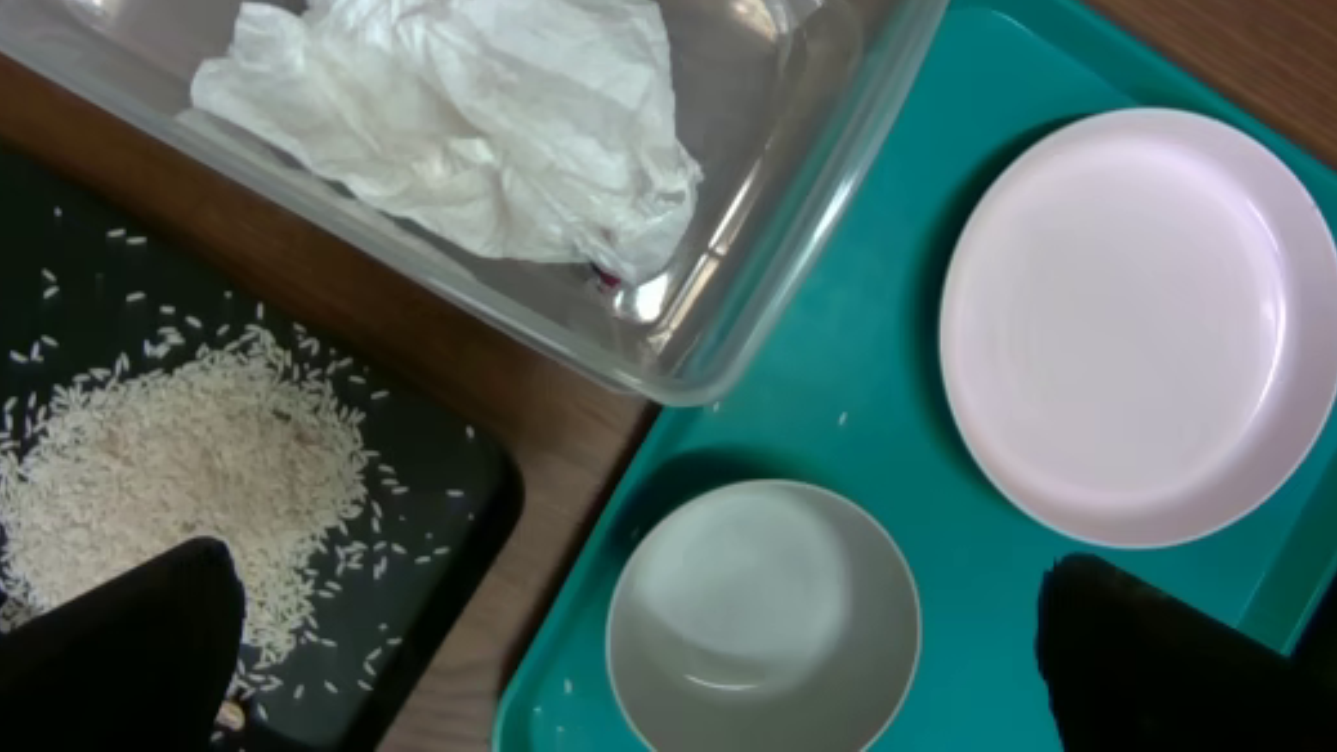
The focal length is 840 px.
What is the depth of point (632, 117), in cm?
29.4
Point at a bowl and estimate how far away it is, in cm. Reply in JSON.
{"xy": [763, 619], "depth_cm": 35.7}
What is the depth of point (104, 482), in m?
0.327
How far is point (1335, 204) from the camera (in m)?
0.378
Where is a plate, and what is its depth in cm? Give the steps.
Pixel: (1142, 310)
Edge pixels: (1143, 109), (1143, 547)
Size in the image = 547 − 109 = 438 px
Physical size ≈ 19.2 cm
Distance from the camera = focal length × physical size / size in the image = 840 × 19.2 / 438 = 36.8 cm
